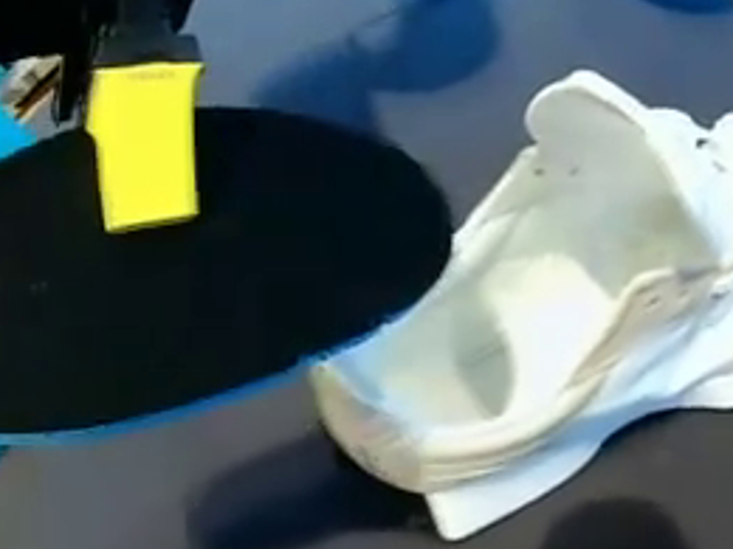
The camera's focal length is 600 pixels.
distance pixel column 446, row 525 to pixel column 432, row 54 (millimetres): 377
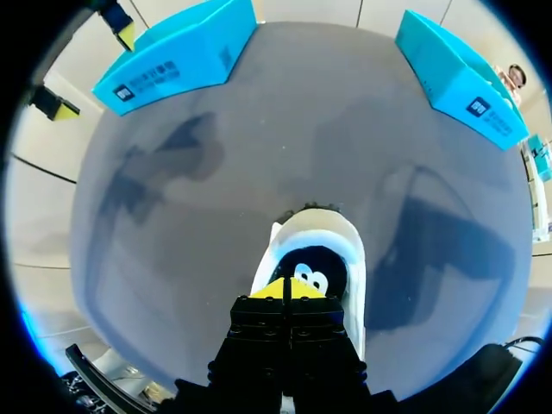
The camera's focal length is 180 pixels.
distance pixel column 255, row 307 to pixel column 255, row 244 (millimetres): 139
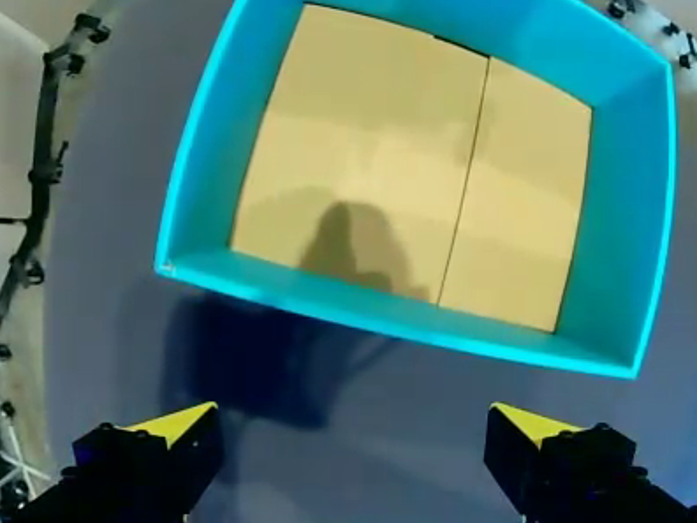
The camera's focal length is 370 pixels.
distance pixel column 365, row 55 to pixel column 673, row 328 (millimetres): 549
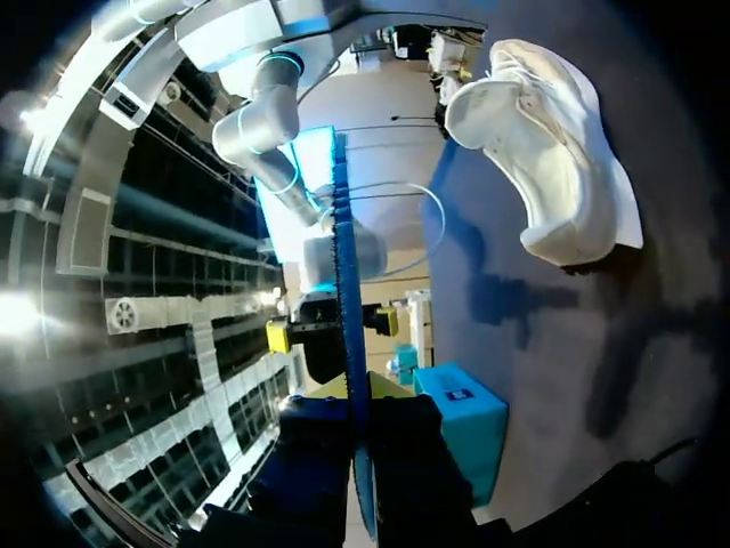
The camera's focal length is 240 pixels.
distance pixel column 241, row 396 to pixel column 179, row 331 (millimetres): 2218
